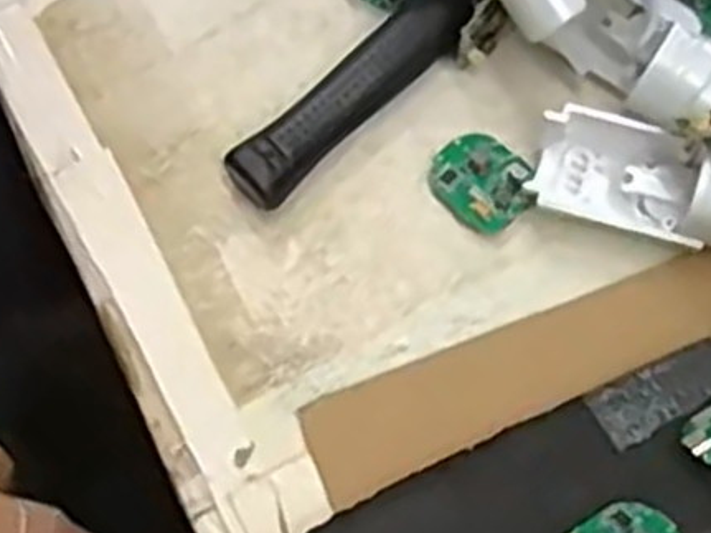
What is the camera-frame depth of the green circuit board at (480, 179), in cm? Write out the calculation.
Opposite edges: (427, 173), (533, 173)
Real span across the line of sight ≈ 3.5 cm
Apparent span = 533 - 427 = 106 px
Focal length ≈ 1220 px
Distance = focal length × real span / apparent span = 1220 × 3.5 / 106 = 40.3 cm
